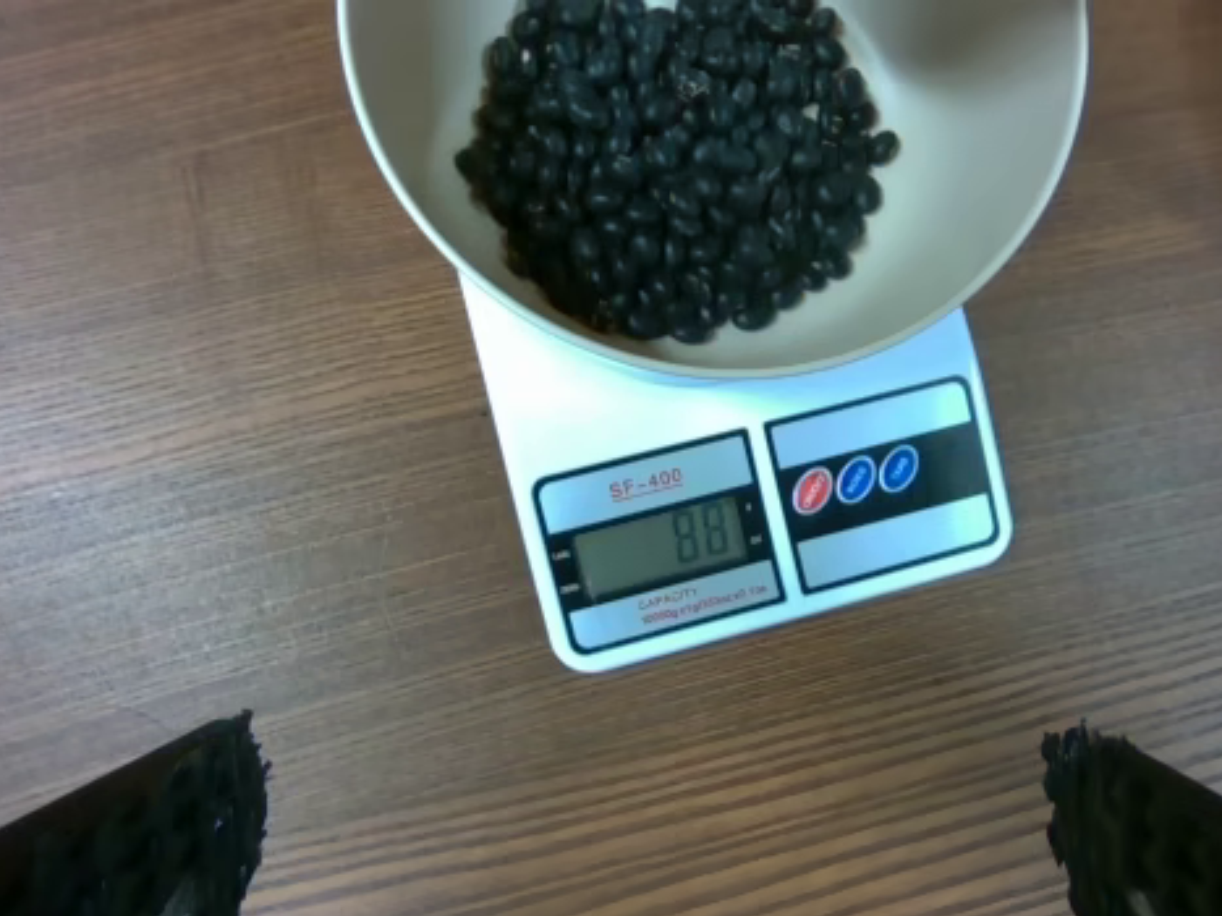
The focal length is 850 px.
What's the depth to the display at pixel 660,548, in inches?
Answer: 10.3 in
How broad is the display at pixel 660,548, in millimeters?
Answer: 20 mm
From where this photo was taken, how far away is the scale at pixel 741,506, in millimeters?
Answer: 263 mm
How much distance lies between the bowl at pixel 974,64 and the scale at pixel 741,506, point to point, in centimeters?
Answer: 13.9 cm
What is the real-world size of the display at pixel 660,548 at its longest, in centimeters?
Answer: 5.1 cm
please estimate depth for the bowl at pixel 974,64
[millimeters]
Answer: 227 mm
